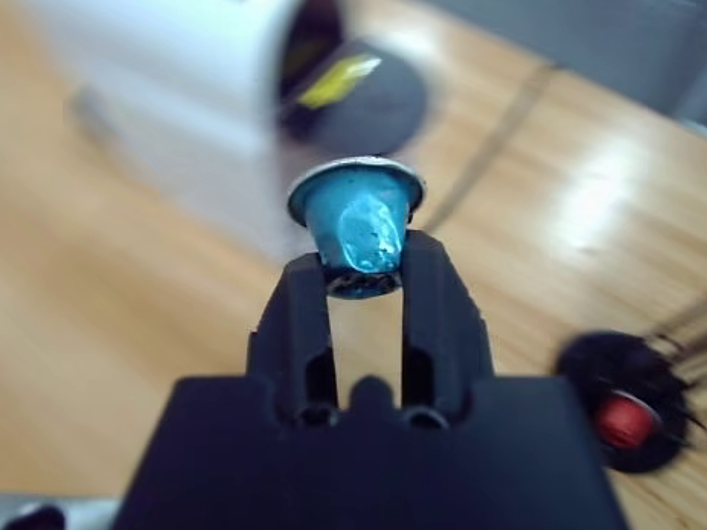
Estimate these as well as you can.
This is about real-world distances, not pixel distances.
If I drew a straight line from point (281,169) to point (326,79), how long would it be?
58 millimeters
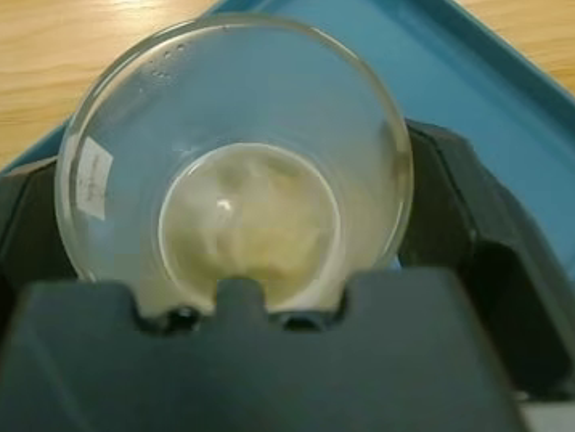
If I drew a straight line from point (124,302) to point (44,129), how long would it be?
162 millimeters
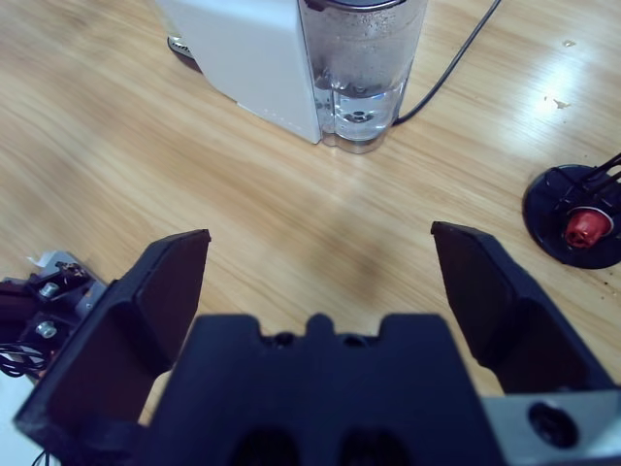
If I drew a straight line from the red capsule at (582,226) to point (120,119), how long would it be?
542 millimeters
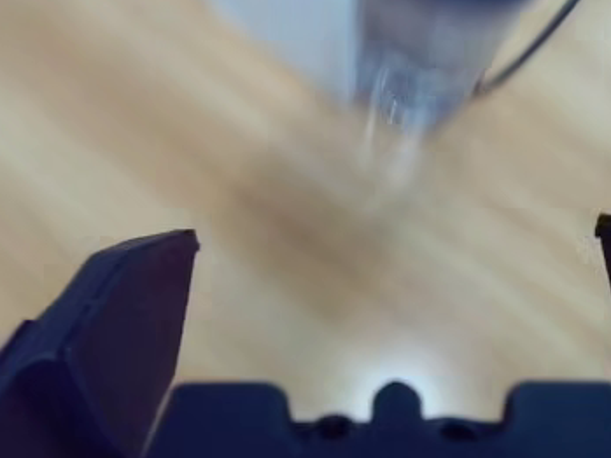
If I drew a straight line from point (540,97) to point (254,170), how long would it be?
220 millimeters
